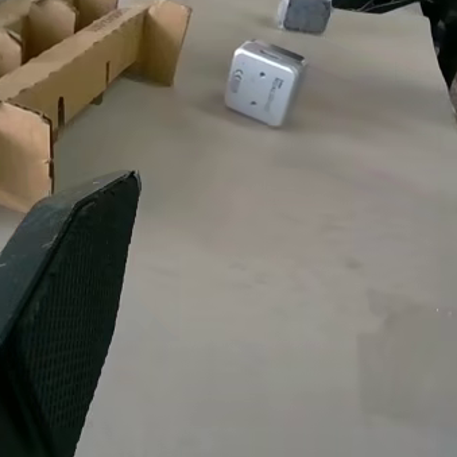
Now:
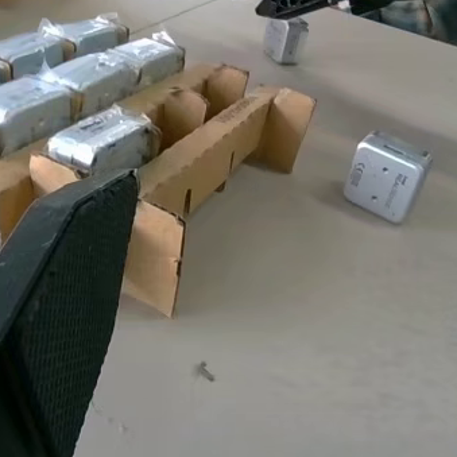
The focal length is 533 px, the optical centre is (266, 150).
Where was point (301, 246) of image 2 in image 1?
[182, 151]
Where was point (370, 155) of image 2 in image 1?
[247, 61]
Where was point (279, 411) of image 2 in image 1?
[161, 296]
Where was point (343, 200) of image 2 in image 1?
[223, 107]
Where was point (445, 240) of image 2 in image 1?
[322, 140]
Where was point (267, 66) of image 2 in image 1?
out of view
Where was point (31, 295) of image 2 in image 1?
on the gripper
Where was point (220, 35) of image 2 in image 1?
out of view
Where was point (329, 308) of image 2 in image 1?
[210, 204]
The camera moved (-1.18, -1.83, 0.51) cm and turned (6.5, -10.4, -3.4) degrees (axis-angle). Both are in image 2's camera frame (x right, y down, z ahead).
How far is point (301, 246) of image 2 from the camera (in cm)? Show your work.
Match in image 1: (182, 151)
Lens distortion: small
Corrected for the turn = (182, 151) rotated by (-6.5, 10.4, 3.4) degrees = (278, 209)
Parallax in y = 209 - 246 = -37 px
Pixels from centre = 209 - 150 = 59 px
Depth = (focal length · move down - pixels from centre · move ahead) / parallax = (533 · (-1.83) - 59 · 0.51) / (-37) = (-975.39 - 30.09) / (-37) = -1005.48 / (-37) = 27.2 cm
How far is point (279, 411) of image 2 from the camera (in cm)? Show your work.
Match in image 1: (161, 296)
Lens distortion: small
Corrected for the turn = (161, 296) rotated by (-6.5, 10.4, 3.4) degrees = (247, 356)
Parallax in y = 356 - 411 = -55 px
Pixels from centre = 356 - 150 = 206 px
Depth = (focal length · move down - pixels from centre · move ahead) / parallax = (533 · (-1.83) - 206 · 0.51) / (-55) = (-975.39 - 105.06) / (-55) = -1080.45 / (-55) = 19.6 cm
